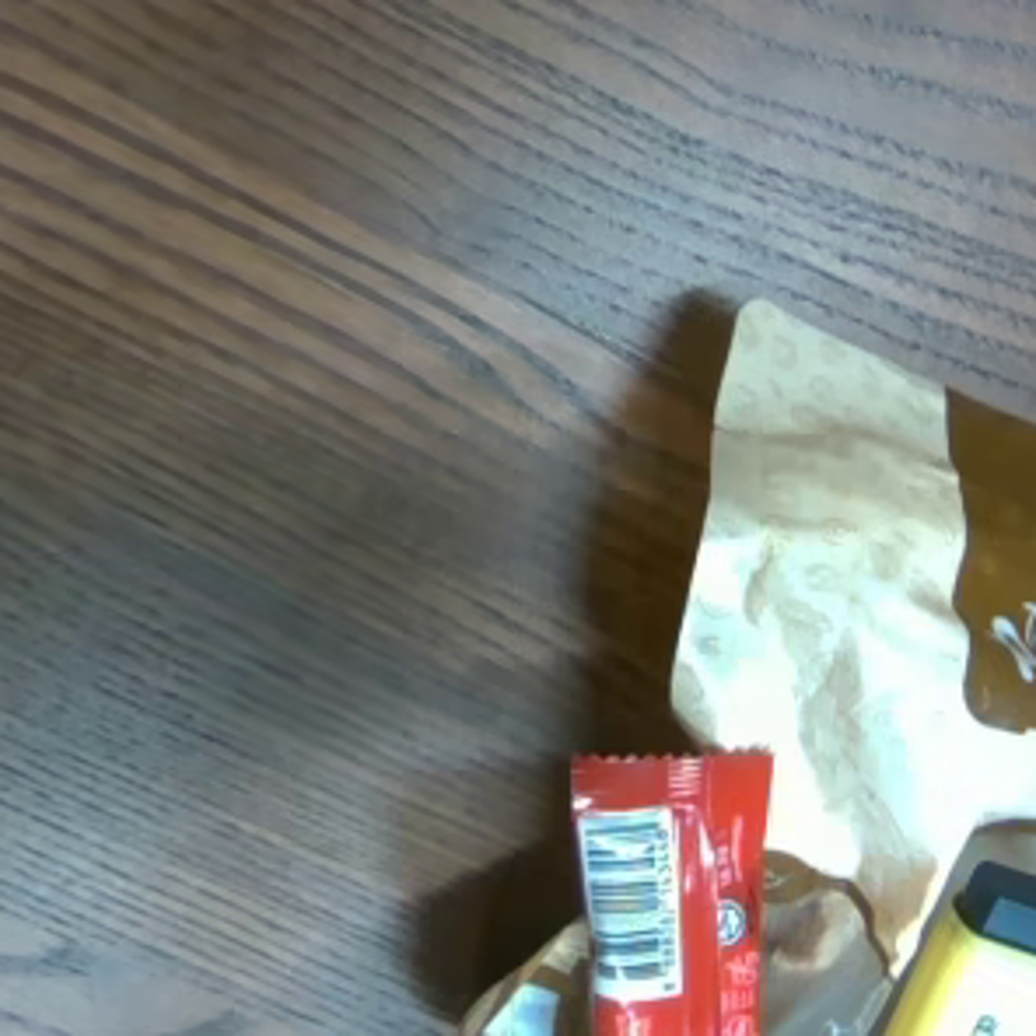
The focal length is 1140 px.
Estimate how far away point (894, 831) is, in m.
0.190
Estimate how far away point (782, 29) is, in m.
0.205
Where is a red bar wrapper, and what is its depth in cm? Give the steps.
Position in the image: (670, 813)
Edges: (593, 943), (757, 943)
Apparent size = 757 - 593 = 164 px
Physical size: about 2.8 cm
Depth = focal length * physical size / apparent size = 1140 * 2.8 / 164 = 19.5 cm
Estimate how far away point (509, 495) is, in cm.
22.2
